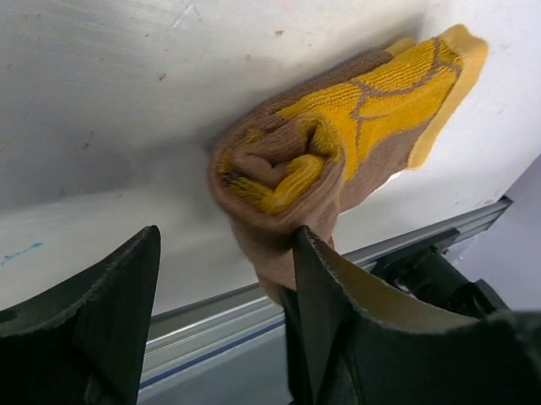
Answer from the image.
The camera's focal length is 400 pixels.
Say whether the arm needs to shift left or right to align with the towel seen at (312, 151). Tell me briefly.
Right!
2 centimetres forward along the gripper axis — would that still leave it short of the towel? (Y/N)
Y
